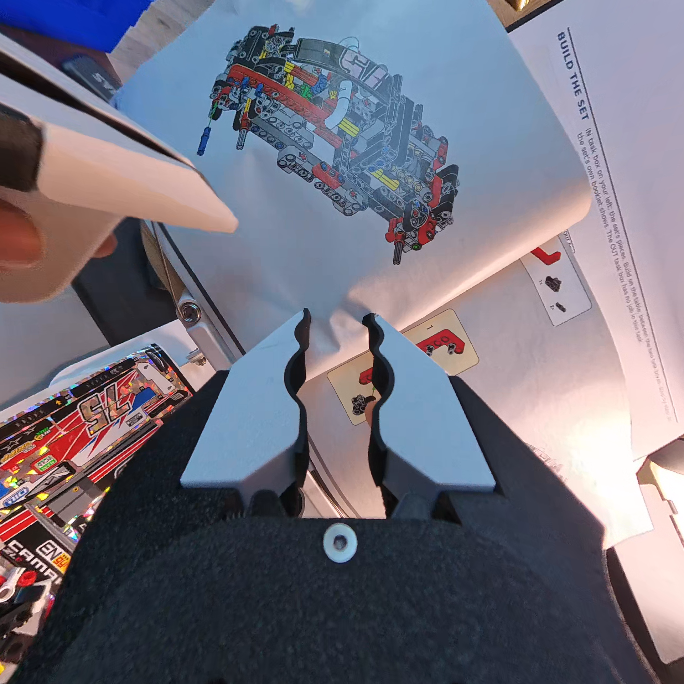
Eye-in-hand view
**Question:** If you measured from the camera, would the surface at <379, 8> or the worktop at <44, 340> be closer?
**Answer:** The surface at <379, 8>.

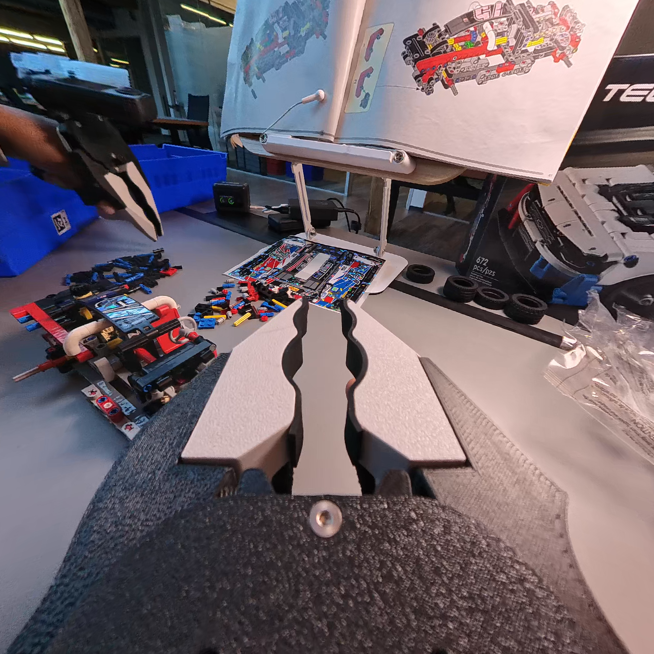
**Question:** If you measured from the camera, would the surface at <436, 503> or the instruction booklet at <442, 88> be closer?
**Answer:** The surface at <436, 503>.

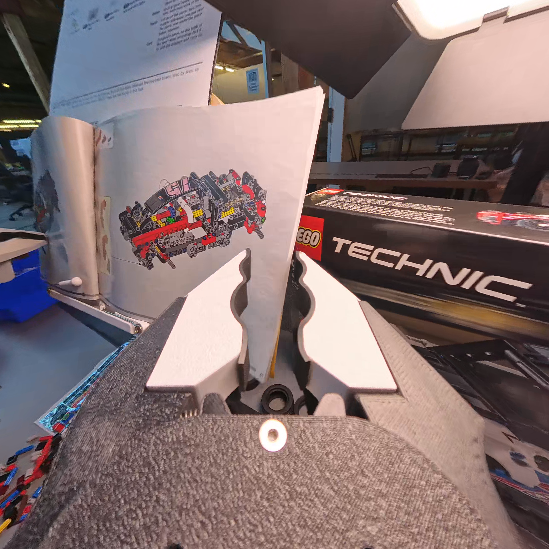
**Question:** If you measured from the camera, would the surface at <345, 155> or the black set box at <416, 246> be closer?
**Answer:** The black set box at <416, 246>.

